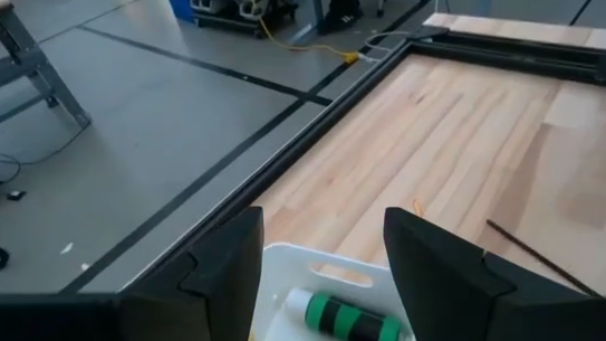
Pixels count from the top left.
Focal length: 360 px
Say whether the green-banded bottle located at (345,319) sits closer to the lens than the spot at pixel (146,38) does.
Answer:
Yes.
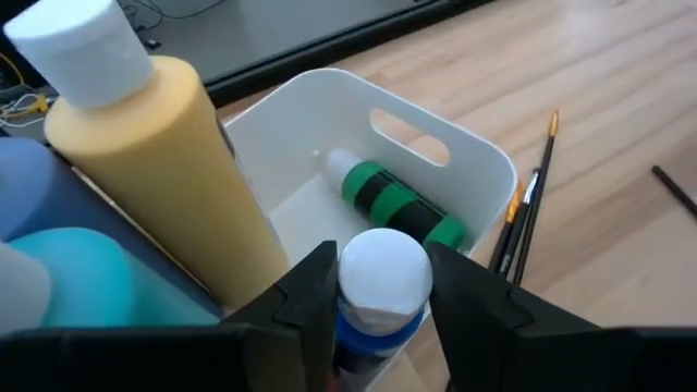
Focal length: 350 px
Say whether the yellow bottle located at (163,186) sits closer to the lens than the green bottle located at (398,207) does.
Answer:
Yes.
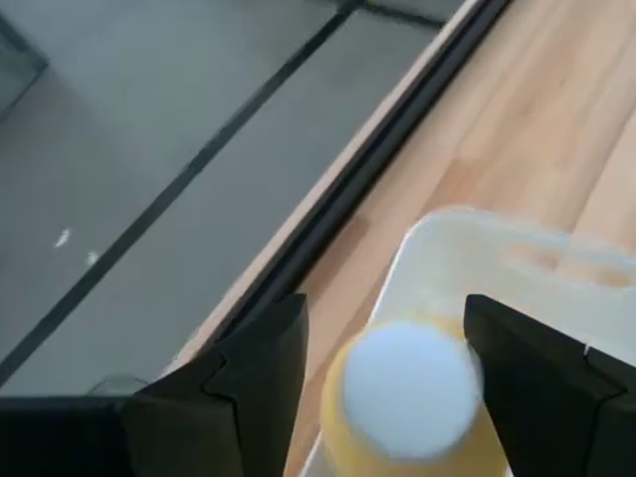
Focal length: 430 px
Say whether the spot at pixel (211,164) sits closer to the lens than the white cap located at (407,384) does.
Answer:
No.
